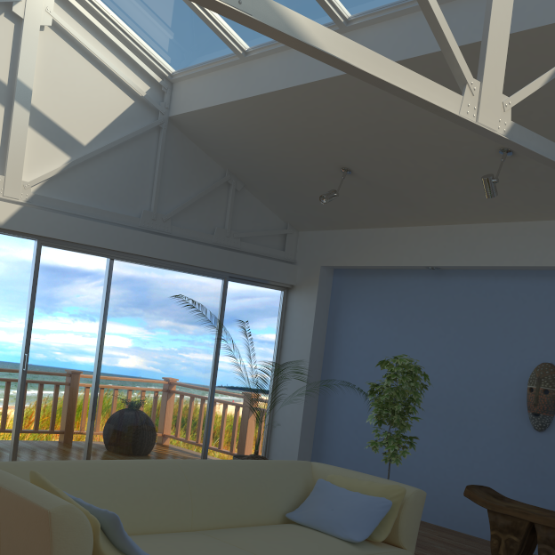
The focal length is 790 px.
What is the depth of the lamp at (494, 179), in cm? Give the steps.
Endpoints: (506, 147), (486, 198)
True size ≈ 37.5 cm
Size in the image = sqrt((506 - 486)^2 + (198 - 147)^2) = 55 px
Distance = focal length * true size / size in the image = 790 * 37.5 / 55 = 538.6 cm
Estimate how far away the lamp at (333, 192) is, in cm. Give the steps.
Endpoints: (349, 168), (322, 204)
True size ≈ 37.4 cm
Size in the image = sqrt((349 - 322)^2 + (204 - 168)^2) = 45 px
Distance = focal length * true size / size in the image = 790 * 37.4 / 45 = 656.6 cm
